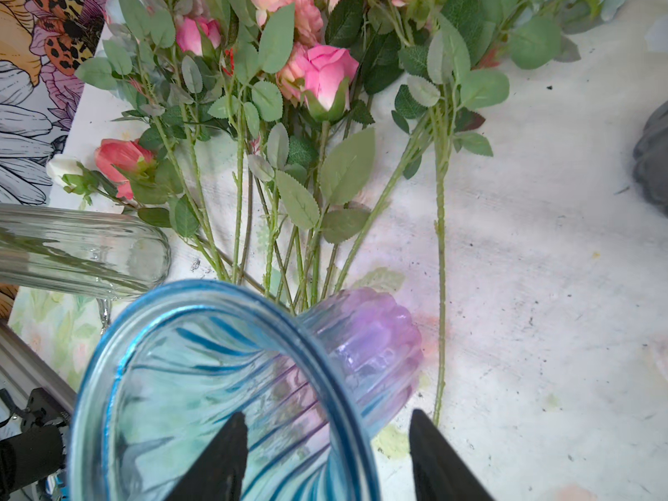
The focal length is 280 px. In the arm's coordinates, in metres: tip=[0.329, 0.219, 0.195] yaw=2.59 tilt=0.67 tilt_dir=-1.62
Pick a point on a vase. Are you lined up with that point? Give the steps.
Vase: at (84, 253)
Going straight down, the gripper lands at: (397, 340)
Gap right in the picture ≈ -0.312 m
Gap up in the picture ≈ 0.079 m
Picture right, in the arm's axes = (cos(yaw), sin(yaw)) = (cos(2.59), sin(2.59)) = (-0.852, 0.524)
Picture up, in the arm's axes = (-sin(yaw), cos(yaw)) = (-0.524, -0.852)
Move = gap right × picture right + gap up × picture up = -0.312 × (-0.852, 0.524) + 0.079 × (-0.524, -0.852) = (0.224, -0.231) m
New position = tip + move = (0.329, 0.219) + (0.224, -0.231) = (0.553, -0.012) m
Distance to move = √(0.224² + (-0.231)²) = 0.322 m
Lined up (within 0.02 m)? 0.322 ≥ 0.02, so no
